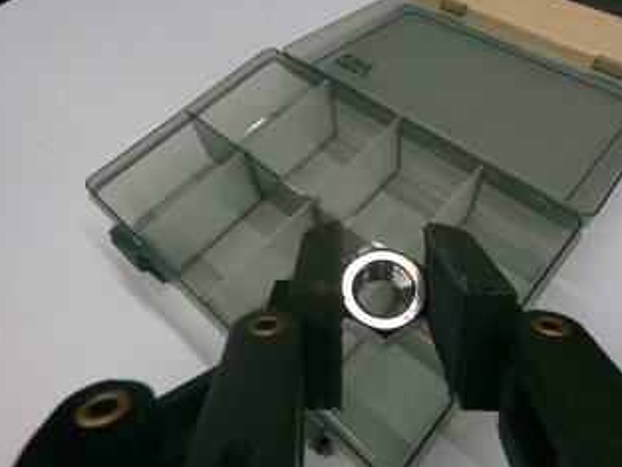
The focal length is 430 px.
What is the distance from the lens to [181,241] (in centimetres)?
22.2

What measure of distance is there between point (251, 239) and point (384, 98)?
12.2cm

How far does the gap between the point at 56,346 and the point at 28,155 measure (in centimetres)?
14.5

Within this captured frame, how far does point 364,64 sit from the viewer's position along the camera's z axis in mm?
280

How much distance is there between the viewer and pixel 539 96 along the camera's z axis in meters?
0.256

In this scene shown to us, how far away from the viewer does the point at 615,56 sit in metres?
0.298

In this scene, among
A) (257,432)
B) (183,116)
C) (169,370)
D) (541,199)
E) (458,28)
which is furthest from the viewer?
(458,28)

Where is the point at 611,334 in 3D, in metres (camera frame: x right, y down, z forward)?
(0.135, 0.046, 0.183)

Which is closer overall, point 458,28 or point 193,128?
point 193,128

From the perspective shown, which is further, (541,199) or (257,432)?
(541,199)

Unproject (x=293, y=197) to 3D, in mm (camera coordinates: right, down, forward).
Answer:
(-8, -17, 210)

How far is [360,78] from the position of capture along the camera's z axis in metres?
0.276

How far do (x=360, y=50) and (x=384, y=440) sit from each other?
0.780ft

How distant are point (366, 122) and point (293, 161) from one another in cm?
4.8

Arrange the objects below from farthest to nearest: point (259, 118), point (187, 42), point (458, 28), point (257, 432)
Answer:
point (187, 42)
point (458, 28)
point (259, 118)
point (257, 432)

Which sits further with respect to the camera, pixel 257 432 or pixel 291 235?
pixel 291 235

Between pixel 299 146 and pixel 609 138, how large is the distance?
0.177 m

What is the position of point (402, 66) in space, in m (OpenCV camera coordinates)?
(0.062, -0.112, 0.285)

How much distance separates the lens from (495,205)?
22.4cm

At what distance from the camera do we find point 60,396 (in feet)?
0.690

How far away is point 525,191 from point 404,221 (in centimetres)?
6.5

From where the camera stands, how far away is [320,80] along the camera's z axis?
0.241m

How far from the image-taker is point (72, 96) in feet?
1.073
